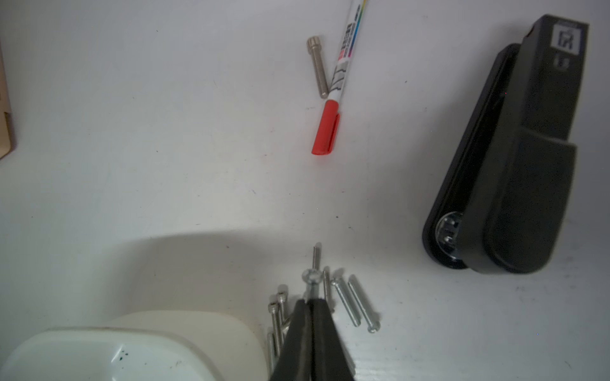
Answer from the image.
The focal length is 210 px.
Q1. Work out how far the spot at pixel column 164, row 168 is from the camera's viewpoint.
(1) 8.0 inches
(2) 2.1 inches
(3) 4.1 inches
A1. (1)

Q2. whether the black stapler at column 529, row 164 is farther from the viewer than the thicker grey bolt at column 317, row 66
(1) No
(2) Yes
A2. (1)

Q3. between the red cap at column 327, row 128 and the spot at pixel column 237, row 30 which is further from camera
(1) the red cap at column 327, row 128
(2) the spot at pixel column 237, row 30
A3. (2)

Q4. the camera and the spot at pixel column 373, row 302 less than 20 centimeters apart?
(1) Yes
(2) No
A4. (1)

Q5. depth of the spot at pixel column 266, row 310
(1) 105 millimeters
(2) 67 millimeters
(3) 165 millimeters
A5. (3)

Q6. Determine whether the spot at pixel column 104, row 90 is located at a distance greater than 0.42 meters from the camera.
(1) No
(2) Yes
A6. (1)

